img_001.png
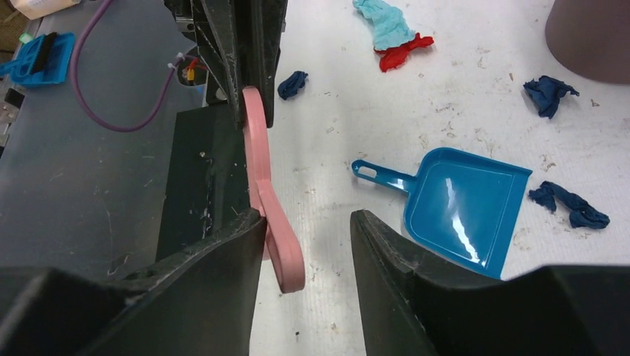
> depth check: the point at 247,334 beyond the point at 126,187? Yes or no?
no
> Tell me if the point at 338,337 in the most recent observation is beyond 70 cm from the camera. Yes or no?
no
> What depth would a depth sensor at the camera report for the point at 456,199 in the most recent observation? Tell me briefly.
The point at 456,199 in the most recent observation sits about 36.3 cm away.
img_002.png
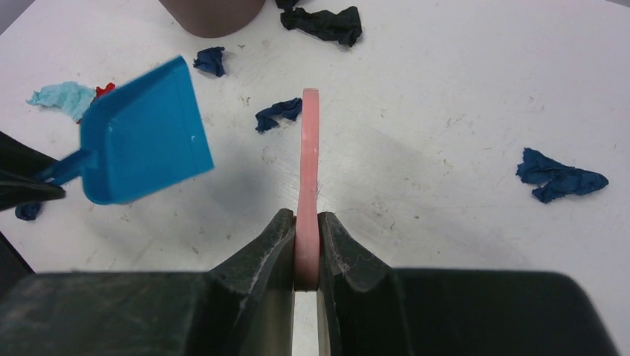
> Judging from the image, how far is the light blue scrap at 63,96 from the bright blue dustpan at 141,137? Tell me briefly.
Straight line: 31.3 cm.
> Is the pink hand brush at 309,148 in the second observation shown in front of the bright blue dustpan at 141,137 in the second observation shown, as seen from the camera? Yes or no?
yes
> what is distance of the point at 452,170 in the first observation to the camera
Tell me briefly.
That's 37.7 cm.
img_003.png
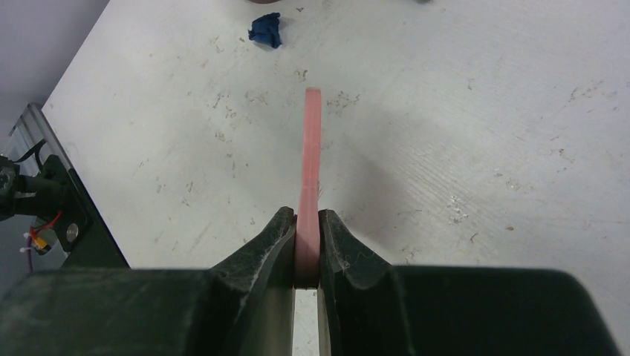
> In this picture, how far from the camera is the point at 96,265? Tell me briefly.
The depth is 48.0 cm.
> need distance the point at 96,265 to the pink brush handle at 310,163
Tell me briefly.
That's roughly 46.8 cm.
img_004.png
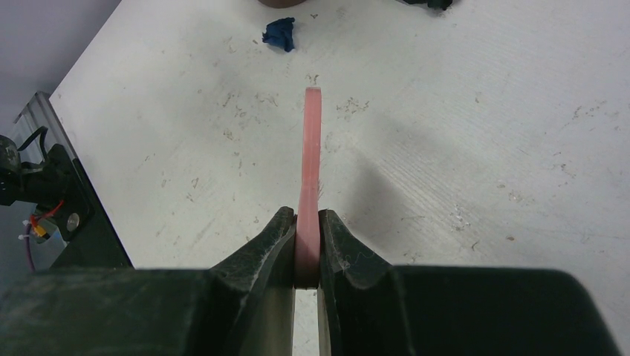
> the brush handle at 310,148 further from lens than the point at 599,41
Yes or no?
no
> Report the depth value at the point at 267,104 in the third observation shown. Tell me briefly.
About 40.2 cm from the camera.
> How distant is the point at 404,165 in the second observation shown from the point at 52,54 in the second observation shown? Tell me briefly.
Estimated: 61.8 cm.
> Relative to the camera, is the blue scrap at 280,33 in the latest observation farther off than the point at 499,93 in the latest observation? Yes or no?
yes
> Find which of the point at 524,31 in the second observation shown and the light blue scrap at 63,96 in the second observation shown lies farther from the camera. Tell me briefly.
The light blue scrap at 63,96 in the second observation shown, by depth.
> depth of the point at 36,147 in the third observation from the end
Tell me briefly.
The depth is 49.3 cm.
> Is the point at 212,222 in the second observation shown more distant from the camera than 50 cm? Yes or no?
no
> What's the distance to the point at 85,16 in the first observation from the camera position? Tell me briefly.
Around 71.2 cm.
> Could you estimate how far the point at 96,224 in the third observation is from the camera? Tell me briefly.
I'd say 50.1 cm.
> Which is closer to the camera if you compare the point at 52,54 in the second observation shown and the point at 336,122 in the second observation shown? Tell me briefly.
Going with the point at 336,122 in the second observation shown.
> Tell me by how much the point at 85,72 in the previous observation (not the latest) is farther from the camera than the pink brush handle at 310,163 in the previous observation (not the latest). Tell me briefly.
The point at 85,72 in the previous observation (not the latest) is farther by 45.0 cm.
